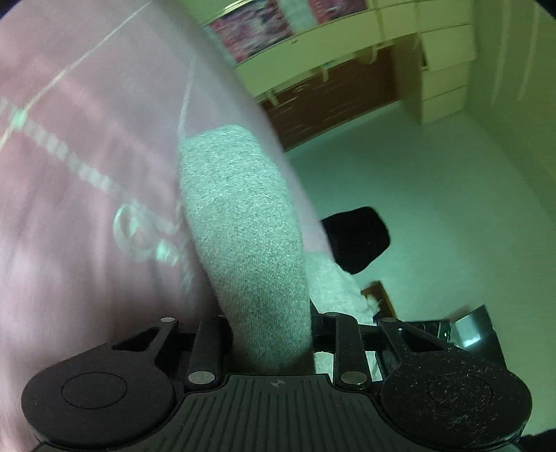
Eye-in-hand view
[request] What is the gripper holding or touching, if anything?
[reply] A pale grey cloth
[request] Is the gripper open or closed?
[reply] Open
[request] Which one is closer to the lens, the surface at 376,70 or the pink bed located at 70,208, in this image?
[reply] The pink bed located at 70,208.
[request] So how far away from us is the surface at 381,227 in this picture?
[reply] 2.33 m.
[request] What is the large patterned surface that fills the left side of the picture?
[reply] A pinkish-purple fabric surface
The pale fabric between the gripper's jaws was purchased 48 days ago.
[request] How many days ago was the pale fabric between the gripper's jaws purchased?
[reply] It was purchased 48 days ago.
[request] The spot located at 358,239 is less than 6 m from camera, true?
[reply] Yes.
